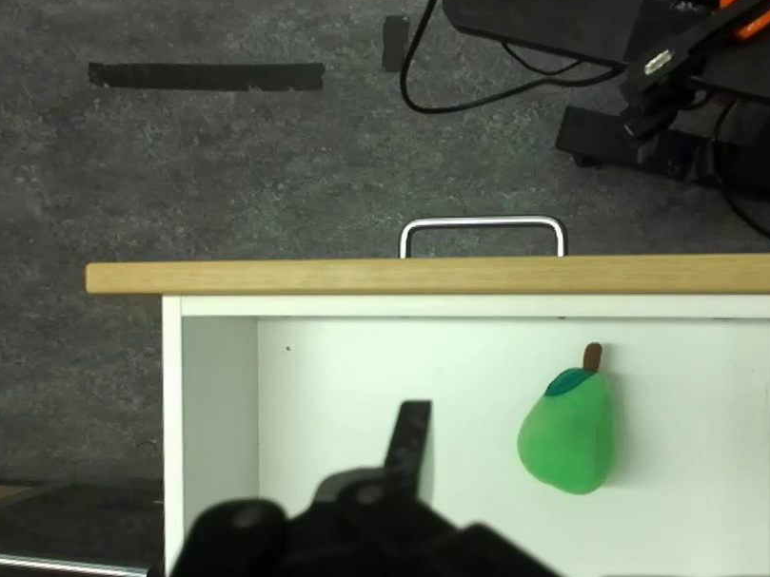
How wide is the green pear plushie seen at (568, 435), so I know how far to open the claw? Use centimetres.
That'd be about 5.3 cm.
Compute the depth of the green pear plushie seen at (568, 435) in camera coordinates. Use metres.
Somewhere near 0.396 m.
